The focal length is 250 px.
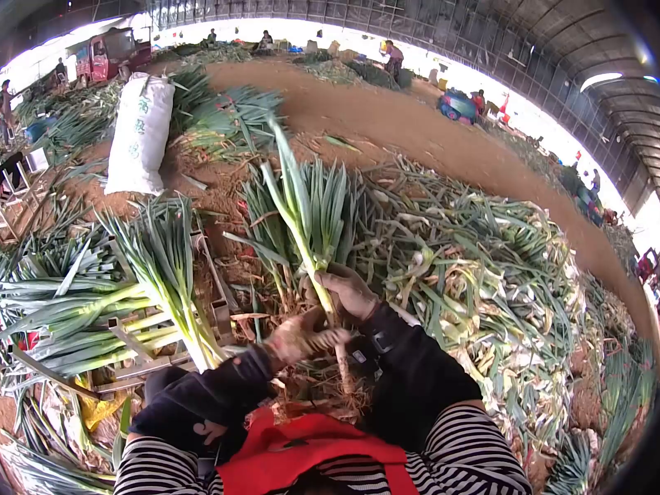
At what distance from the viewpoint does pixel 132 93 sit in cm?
94.0

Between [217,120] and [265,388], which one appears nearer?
[265,388]

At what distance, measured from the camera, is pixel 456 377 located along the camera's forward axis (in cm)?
33.2

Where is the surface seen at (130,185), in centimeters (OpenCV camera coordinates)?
(-116.3, -37.5, 111.5)

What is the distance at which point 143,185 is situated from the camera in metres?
1.134

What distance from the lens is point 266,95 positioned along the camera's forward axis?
5.596 ft

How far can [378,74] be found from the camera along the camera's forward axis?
408.7 centimetres

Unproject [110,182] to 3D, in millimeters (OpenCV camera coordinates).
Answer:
(-1332, -407, 1076)

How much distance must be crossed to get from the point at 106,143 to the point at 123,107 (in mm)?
1064

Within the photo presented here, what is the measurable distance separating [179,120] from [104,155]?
0.941 meters

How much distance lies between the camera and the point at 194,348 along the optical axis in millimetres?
524

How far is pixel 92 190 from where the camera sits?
1105 millimetres

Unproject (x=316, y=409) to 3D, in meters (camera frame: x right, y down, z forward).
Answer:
(-0.031, 0.493, 0.657)

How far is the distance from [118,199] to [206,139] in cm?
72.2

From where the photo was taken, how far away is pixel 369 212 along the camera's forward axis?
4.679ft

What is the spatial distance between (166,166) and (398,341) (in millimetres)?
1613

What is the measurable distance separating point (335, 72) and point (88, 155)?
4324 millimetres

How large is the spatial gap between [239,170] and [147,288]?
1.073m

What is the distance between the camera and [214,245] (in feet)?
3.528
